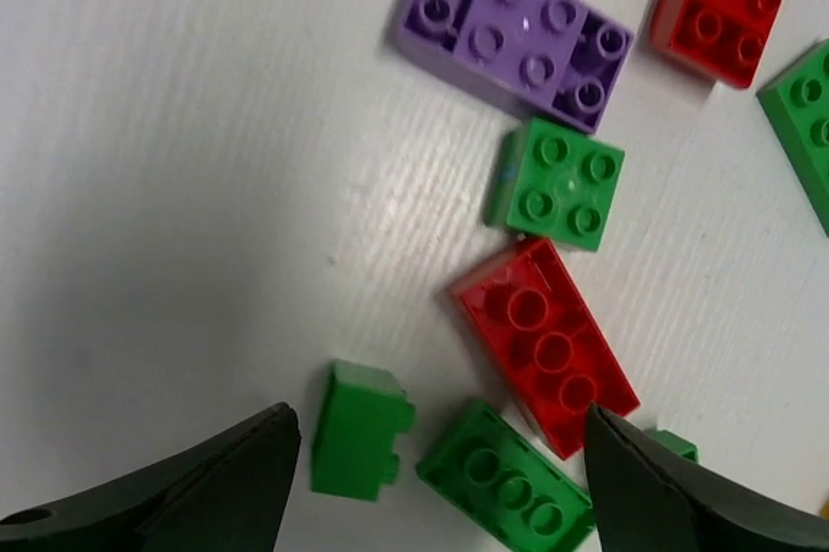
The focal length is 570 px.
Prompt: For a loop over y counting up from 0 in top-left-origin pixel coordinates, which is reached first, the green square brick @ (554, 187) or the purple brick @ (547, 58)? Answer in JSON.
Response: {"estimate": "the purple brick"}

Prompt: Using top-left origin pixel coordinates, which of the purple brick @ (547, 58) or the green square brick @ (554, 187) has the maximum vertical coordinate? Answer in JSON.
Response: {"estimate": "the green square brick"}

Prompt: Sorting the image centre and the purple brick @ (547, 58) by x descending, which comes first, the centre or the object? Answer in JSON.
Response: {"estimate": "the object"}

